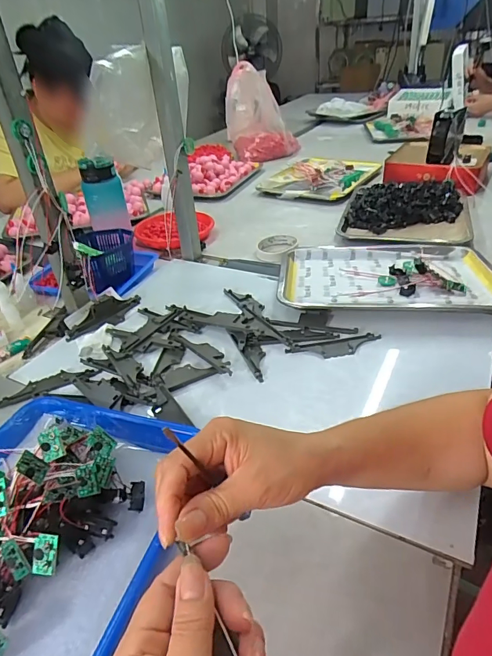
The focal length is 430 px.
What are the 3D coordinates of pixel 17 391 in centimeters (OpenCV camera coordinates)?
(-31.1, 8.6, 58.1)

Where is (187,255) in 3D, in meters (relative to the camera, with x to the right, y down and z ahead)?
(-0.121, -0.151, 0.885)

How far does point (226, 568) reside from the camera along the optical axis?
0.359 meters

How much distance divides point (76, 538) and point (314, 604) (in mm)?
211

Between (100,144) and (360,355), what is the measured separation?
568 millimetres

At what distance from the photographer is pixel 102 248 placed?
2.858 feet

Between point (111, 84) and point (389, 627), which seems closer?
point (389, 627)

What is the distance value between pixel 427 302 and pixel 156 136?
0.551 m

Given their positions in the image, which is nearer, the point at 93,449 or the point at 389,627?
the point at 389,627

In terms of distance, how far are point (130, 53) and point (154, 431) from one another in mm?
555

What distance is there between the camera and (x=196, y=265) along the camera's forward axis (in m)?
0.861

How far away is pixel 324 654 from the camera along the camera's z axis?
312mm

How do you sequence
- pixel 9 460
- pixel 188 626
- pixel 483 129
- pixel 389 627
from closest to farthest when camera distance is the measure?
1. pixel 188 626
2. pixel 389 627
3. pixel 9 460
4. pixel 483 129

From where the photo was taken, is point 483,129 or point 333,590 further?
point 483,129

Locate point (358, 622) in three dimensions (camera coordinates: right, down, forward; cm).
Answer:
(8.7, 22.7, 33.0)

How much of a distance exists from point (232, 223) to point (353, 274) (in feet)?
1.268

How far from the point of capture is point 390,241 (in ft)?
2.761

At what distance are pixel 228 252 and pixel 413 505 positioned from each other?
0.640 m

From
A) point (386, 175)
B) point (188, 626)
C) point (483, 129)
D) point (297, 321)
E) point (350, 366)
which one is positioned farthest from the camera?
point (483, 129)

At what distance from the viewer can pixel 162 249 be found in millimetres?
929

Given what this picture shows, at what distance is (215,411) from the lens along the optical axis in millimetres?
525

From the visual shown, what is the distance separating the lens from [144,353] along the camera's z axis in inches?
24.53

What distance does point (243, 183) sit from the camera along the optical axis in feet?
4.104
